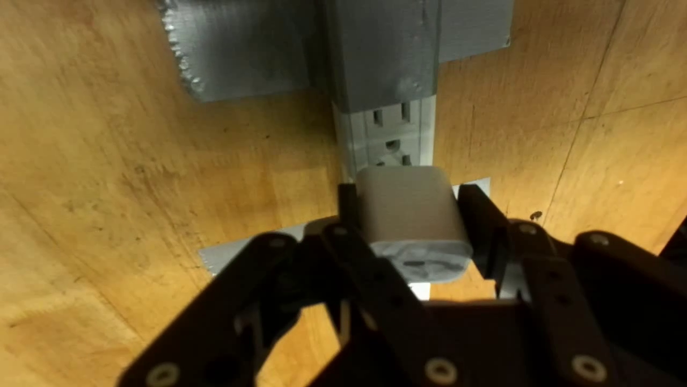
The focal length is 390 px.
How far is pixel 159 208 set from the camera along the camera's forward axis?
20.9cm

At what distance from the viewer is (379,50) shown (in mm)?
151

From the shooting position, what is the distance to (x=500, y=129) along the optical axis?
23.0 cm

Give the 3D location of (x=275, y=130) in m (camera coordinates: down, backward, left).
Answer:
(-0.032, -0.196, 0.035)

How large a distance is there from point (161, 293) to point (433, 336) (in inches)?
8.92

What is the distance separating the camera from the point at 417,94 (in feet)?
0.551

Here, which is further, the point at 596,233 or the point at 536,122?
the point at 536,122

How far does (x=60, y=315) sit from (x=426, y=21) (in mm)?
268

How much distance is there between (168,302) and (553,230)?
28.7 cm

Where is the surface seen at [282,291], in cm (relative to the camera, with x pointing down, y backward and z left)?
(2.7, -11.2, 1.8)

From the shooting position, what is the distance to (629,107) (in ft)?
0.794

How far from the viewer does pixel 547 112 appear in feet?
0.752

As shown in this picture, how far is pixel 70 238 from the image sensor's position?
8.23 inches

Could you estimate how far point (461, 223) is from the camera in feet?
0.484

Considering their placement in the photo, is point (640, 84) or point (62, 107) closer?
point (62, 107)

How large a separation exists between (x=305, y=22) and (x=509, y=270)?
0.410ft

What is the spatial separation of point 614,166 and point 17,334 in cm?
40.8

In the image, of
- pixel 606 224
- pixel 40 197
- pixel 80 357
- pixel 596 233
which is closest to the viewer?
pixel 596 233

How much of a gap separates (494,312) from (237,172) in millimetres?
152

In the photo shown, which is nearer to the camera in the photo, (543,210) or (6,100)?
(6,100)

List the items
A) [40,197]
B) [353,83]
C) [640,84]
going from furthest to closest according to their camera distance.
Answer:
[640,84]
[40,197]
[353,83]

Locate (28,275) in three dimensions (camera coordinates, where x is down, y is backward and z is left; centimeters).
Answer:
(4.4, -21.8, 17.5)

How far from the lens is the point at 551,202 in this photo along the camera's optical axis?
0.286 m
